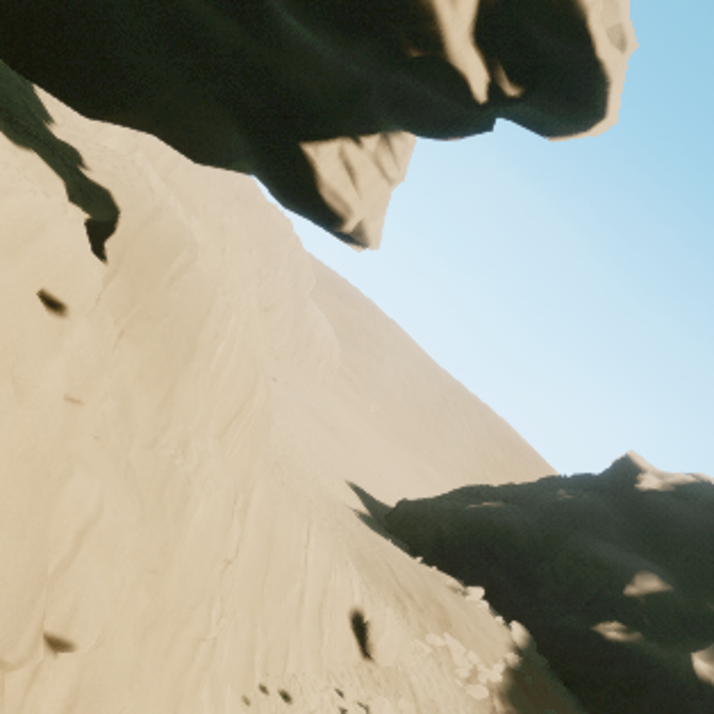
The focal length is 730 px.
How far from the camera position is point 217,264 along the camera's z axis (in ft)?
98.6

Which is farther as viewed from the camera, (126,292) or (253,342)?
(253,342)

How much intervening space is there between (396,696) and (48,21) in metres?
20.8

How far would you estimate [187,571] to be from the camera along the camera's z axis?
44.4 feet

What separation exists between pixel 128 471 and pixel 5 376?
524cm

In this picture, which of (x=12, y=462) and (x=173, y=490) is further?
(x=173, y=490)

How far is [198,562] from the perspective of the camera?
14.0 m

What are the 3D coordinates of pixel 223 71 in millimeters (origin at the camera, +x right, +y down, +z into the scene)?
(-2033, -4433, 10977)

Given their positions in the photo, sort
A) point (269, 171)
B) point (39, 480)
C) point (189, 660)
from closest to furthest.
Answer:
point (39, 480)
point (269, 171)
point (189, 660)

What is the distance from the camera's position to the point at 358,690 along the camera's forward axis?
2228 centimetres

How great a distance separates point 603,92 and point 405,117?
3.05 metres

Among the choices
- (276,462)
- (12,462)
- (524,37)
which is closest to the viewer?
(12,462)

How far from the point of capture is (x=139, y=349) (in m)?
15.1

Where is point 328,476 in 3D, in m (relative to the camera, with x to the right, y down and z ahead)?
(-1.59, 7.09, 46.20)

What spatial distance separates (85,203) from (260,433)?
42.2 feet

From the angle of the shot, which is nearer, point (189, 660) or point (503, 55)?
point (503, 55)

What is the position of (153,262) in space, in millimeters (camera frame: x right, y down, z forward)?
(-4100, -1998, 15052)

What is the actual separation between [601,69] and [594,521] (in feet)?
121

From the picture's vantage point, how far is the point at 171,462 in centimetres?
1480

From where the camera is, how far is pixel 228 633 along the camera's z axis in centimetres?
1761

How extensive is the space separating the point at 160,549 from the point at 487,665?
66.5 ft

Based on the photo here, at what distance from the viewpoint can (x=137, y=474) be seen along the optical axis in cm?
1360

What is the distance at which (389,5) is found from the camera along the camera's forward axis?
868 centimetres
